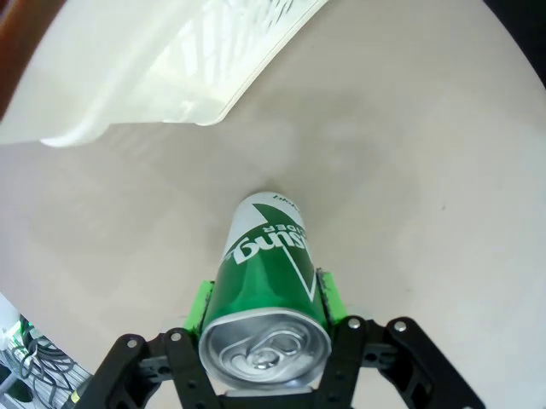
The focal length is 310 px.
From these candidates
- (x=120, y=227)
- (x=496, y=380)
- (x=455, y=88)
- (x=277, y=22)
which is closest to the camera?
(x=277, y=22)

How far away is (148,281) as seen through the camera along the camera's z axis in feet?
0.869

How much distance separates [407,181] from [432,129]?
0.048 metres

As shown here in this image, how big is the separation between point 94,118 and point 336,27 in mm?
205

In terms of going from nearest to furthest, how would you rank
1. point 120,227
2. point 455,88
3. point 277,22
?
point 277,22 → point 455,88 → point 120,227

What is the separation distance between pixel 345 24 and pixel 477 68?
0.123m

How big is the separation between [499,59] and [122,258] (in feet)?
1.285

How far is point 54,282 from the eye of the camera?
10.67 inches

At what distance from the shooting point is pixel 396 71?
0.211 metres

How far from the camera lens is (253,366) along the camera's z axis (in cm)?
10.2

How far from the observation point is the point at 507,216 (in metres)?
0.240

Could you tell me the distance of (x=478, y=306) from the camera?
0.268 m

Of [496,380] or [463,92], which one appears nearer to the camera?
[463,92]

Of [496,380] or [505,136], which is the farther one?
[496,380]

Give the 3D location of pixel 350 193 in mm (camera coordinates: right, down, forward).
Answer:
(60, -13, 239)

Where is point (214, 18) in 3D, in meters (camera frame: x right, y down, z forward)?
(-0.021, -0.067, 0.093)

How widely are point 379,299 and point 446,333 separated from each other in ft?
0.336

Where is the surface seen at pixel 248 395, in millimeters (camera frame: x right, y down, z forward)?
(-8, 57, 83)

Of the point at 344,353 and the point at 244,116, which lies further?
the point at 244,116

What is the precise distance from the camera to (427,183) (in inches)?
9.22

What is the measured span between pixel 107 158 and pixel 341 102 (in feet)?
0.647

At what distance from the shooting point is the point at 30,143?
9.00 inches

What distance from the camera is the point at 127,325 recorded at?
0.920 ft
